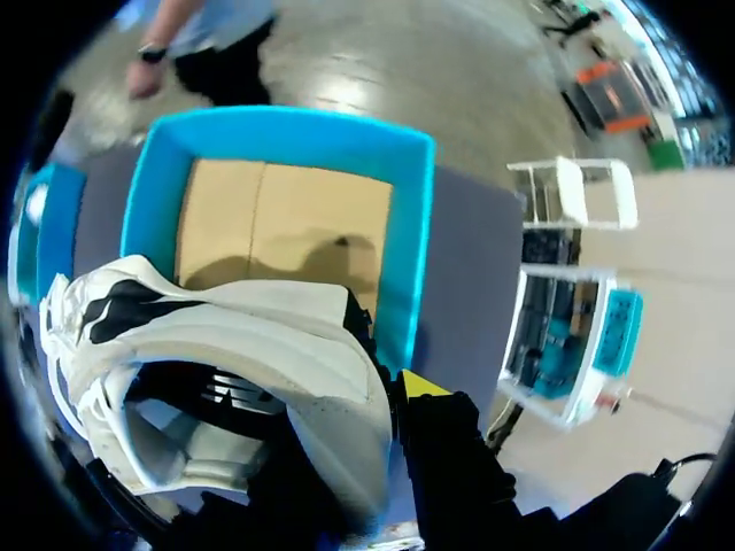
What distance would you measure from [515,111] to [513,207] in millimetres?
1708

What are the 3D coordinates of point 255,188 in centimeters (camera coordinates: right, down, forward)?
(-19.7, -14.5, 31.7)

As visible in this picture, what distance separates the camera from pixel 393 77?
1096 mm

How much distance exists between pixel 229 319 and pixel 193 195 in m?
0.36

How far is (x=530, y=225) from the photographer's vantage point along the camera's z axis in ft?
4.43

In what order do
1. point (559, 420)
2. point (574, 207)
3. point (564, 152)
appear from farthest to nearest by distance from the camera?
point (564, 152) > point (574, 207) > point (559, 420)

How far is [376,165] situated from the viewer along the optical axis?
0.32 meters

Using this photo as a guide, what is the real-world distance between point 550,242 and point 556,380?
2.644ft

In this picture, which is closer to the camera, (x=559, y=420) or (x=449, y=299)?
(x=449, y=299)

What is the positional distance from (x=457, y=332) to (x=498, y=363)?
0.514ft

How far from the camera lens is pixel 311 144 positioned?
10.64 inches

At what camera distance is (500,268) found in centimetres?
45.7

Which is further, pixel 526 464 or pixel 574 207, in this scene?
pixel 526 464

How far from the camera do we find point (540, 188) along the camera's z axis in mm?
1480

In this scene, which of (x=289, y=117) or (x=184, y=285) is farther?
(x=184, y=285)

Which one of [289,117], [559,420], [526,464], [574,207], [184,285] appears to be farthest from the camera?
[526,464]

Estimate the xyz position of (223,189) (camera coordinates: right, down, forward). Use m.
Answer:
(-0.252, -0.146, 0.301)

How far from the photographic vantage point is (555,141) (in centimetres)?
152.8

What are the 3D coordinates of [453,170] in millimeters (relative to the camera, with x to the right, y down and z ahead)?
(133, -212, 410)

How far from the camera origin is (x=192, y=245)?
11.63 inches

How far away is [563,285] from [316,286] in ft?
4.37

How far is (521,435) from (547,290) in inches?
46.21

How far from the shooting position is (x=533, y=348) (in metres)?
1.17
